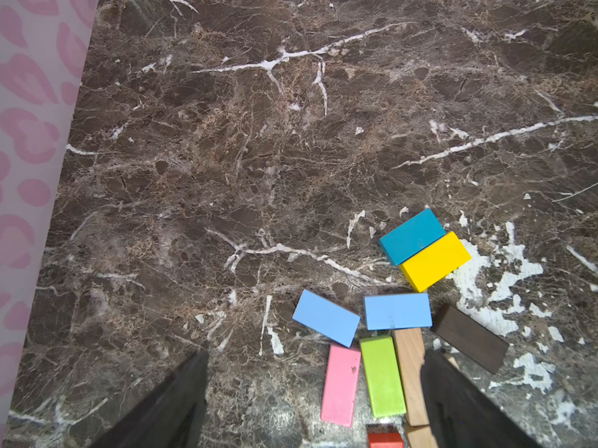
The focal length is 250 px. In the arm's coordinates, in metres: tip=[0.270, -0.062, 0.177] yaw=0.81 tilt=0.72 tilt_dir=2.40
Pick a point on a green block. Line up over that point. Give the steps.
Green block: pixel (378, 347)
Going straight down, the gripper lands at: (317, 320)
Error right in the image: about 0.056 m
Error up in the image: about -0.023 m
Image right, in the arm's axes = (cos(yaw), sin(yaw)) = (cos(0.81), sin(0.81)) = (0.689, 0.724)
Image up, in the arm's axes = (-sin(yaw), cos(yaw)) = (-0.724, 0.689)
Move = error right * image right + error up * image up = 0.056 * (0.689, 0.724) + (-0.023) * (-0.724, 0.689) = (0.055, 0.025) m
Target = tip + move = (0.270, -0.062) + (0.055, 0.025) = (0.325, -0.037) m
Length of the move = sqrt(0.055^2 + 0.025^2) = 0.060 m
Lined up before the move (within 0.02 m)? 0.060 >= 0.02, so no
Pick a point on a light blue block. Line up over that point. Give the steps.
Light blue block: pixel (318, 313)
Going straight down, the gripper lands at: (317, 320)
Error right in the image: about 0.001 m
Error up in the image: about 0.006 m
Image right, in the arm's axes = (cos(yaw), sin(yaw)) = (cos(0.81), sin(0.81)) = (0.689, 0.724)
Image up, in the arm's axes = (-sin(yaw), cos(yaw)) = (-0.724, 0.689)
Move = error right * image right + error up * image up = 0.001 * (0.689, 0.724) + 0.006 * (-0.724, 0.689) = (-0.004, 0.005) m
Target = tip + move = (0.270, -0.062) + (-0.004, 0.005) = (0.266, -0.057) m
Length of the move = sqrt((-0.004)^2 + 0.005^2) = 0.006 m
Lined up before the move (within 0.02 m)? 0.006 < 0.02, so yes
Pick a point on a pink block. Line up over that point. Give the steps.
Pink block: pixel (342, 367)
Going straight down, the gripper lands at: (317, 320)
Error right in the image: about 0.023 m
Error up in the image: about -0.039 m
Image right, in the arm's axes = (cos(yaw), sin(yaw)) = (cos(0.81), sin(0.81)) = (0.689, 0.724)
Image up, in the arm's axes = (-sin(yaw), cos(yaw)) = (-0.724, 0.689)
Move = error right * image right + error up * image up = 0.023 * (0.689, 0.724) + (-0.039) * (-0.724, 0.689) = (0.044, -0.010) m
Target = tip + move = (0.270, -0.062) + (0.044, -0.010) = (0.314, -0.072) m
Length of the move = sqrt(0.044^2 + (-0.010)^2) = 0.045 m
Lined up before the move (within 0.02 m)? 0.045 >= 0.02, so no
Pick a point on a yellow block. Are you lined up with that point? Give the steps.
Yellow block: pixel (445, 255)
Going straight down, the gripper lands at: (317, 320)
Error right in the image: about 0.126 m
Error up in the image: about 0.056 m
Image right, in the arm's axes = (cos(yaw), sin(yaw)) = (cos(0.81), sin(0.81)) = (0.689, 0.724)
Image up, in the arm's axes = (-sin(yaw), cos(yaw)) = (-0.724, 0.689)
Move = error right * image right + error up * image up = 0.126 * (0.689, 0.724) + 0.056 * (-0.724, 0.689) = (0.046, 0.130) m
Target = tip + move = (0.270, -0.062) + (0.046, 0.130) = (0.316, 0.068) m
Length of the move = sqrt(0.046^2 + 0.130^2) = 0.138 m
Lined up (within 0.02 m)? 0.138 >= 0.02, so no
